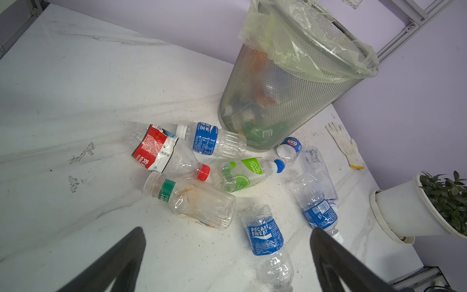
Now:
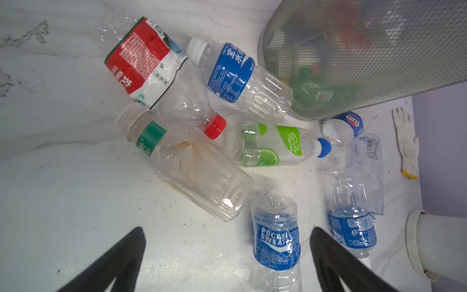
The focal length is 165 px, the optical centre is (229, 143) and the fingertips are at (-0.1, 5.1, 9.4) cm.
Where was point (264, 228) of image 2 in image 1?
[252, 227]
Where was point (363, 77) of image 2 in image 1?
[284, 116]
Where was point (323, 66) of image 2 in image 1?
[258, 118]
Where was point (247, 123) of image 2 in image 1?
[223, 163]
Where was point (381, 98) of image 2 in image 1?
[300, 122]
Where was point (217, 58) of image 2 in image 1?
[195, 132]
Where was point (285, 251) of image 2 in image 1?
[270, 237]
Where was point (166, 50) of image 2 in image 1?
[165, 137]
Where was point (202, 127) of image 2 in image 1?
[195, 175]
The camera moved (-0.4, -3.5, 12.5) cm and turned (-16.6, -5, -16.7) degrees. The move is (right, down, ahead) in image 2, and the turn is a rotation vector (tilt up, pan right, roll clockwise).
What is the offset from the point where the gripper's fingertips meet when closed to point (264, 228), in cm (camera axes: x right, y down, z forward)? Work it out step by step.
Match in image 1: (252, 227)
Lens distortion: small
With the camera's turn undone = (252, 227) rotated by (16.6, 5, 16.7) degrees = (247, 179)
Disparity in y = 179 - 228 = -49 px
Pixels from centre = 179 - 143 = 36 px
Depth = (focal length × move down - pixels from centre × move ahead) / disparity = (165 × (-3.5) - 36 × 12.5) / (-49) = (-577.5 - 450) / (-49) = -1027.5 / (-49) = 21.0 cm
Right of the camera ≈ 4.5 cm
Down from the camera ≈ 10.1 cm
From the fingertips = (right, down, depth) - fingertips = (4.5, 10.1, 21.0) - (-0.1, 5.1, 9.4) = (4.6, 5.0, 11.6) cm
Between the fingers? no
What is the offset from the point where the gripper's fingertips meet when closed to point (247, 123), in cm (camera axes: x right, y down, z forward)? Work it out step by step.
Match in image 1: (223, 163)
Lens distortion: small
With the camera's turn undone = (223, 163) rotated by (16.6, 5, 16.7) degrees = (239, 115)
Disparity in x = 239 - 247 = -8 px, too small to triangulate
Estimated depth ≈ 21.8 cm
Right of the camera = (x - centre x) × depth / focal length = (247 - 229) × 21.8 / 165 = 2.4 cm
Down from the camera = (y - centre y) × depth / focal length = (123 - 143) × 21.8 / 165 = -2.6 cm
From the fingertips = (right, down, depth) - fingertips = (2.4, -2.6, 21.8) - (-0.1, 5.1, 9.4) = (2.5, -7.7, 12.4) cm
Between the fingers? no
